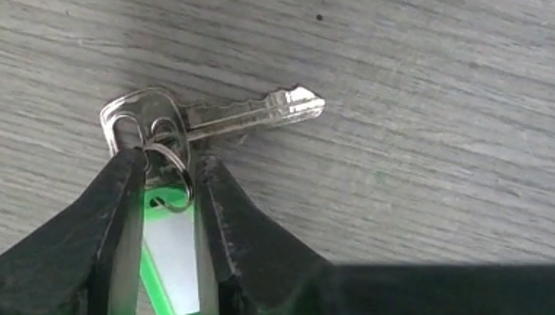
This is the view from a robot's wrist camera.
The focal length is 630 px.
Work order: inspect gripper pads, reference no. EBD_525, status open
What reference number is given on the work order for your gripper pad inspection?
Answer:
The reference number on the work order is EBD_525.
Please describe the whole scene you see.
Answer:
Silver-coloured metal keys on a ring, with a green and white tag attached, lie on a grey wood-grain surface. The dark jaws of the gripper reach in from the bottom of the view, on either side of the tag. The rest of the surface is mostly bare.
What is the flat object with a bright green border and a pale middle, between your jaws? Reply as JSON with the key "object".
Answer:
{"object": "key tag"}
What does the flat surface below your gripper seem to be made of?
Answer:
Grey wood or wood-look laminate
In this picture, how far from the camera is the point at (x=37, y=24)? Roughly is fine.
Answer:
Looks like 14 cm.
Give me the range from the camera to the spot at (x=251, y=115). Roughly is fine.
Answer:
Approximately 15 cm.
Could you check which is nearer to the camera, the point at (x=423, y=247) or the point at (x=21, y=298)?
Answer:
It looks like the point at (x=21, y=298) is nearer.
